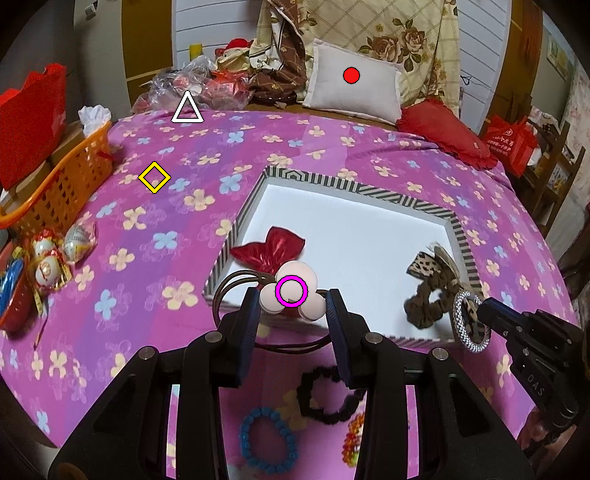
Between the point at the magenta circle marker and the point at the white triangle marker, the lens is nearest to the point at the magenta circle marker.
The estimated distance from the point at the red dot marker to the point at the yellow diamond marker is 81.6 centimetres.
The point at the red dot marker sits 71.0 centimetres from the camera.
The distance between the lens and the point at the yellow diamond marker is 36.7 centimetres.
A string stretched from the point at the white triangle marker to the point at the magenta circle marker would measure 78.8 centimetres.
